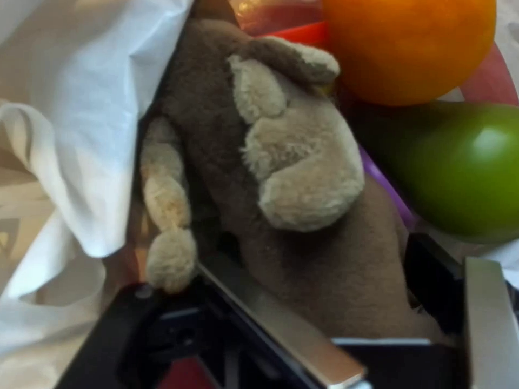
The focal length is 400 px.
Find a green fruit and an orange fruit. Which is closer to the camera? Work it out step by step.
Green fruit: at (471, 158), depth ~ 16.4 cm
Orange fruit: at (411, 45), depth ~ 13.7 cm
Depths: 13.7 < 16.4
Answer: orange fruit
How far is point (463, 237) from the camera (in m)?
0.181
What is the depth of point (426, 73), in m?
0.146
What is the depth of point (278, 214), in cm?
11.7
